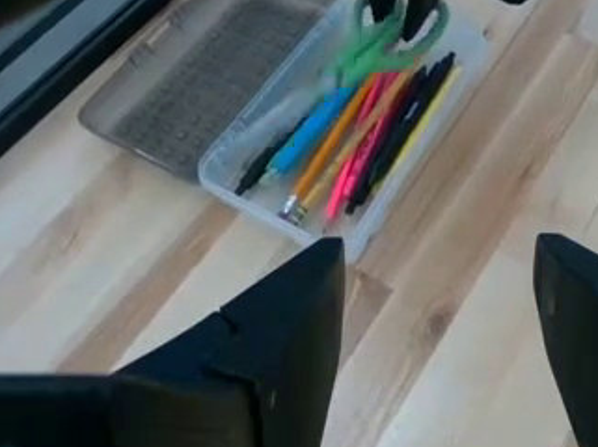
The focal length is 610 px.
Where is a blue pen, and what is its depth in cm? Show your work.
Position in the image: (319, 120)
Edge pixels: (274, 176), (349, 86)
Size in the image = sqrt((349 - 274)^2 + (176 - 86)^2) = 117 px
Physical size: about 9.2 cm
Depth = focal length * physical size / size in the image = 610 * 9.2 / 117 = 48.0 cm
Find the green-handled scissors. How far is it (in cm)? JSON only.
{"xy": [369, 54], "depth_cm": 42.0}
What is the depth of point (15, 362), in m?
0.405
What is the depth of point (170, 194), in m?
0.467
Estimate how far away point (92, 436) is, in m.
0.035
